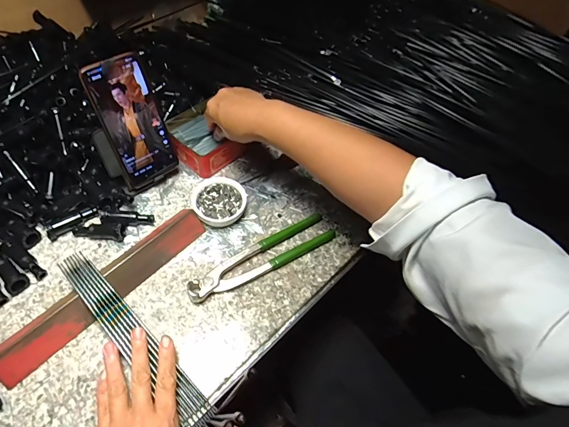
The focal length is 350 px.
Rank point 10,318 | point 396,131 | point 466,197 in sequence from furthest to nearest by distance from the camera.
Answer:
point 396,131
point 10,318
point 466,197

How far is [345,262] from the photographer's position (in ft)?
1.519

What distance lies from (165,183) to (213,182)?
0.258ft

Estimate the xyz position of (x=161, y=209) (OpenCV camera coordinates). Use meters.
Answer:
(-0.176, -0.007, 0.480)

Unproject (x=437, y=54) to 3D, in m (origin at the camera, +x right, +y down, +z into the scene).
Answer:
(0.204, -0.218, 0.486)

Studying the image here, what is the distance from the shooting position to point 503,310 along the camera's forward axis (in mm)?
263

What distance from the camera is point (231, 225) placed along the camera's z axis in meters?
0.474

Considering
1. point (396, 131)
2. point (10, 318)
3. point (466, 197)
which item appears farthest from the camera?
point (396, 131)

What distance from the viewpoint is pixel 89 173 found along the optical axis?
1.549 feet

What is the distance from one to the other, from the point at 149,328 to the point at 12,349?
136 millimetres

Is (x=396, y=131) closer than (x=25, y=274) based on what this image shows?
No

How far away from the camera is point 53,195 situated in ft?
1.449

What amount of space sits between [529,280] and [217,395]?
0.286 meters

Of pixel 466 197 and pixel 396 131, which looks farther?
pixel 396 131

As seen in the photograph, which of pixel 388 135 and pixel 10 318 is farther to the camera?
pixel 388 135

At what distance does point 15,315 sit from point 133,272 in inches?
5.39

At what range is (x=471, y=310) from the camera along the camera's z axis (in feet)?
0.942

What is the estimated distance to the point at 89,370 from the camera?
35.5cm

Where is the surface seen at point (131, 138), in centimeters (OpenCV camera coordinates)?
(-20.6, -10.1, 44.2)

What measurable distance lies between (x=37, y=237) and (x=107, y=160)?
132mm

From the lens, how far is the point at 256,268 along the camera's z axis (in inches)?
17.41

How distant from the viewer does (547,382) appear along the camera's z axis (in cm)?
23.6

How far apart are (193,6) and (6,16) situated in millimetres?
355
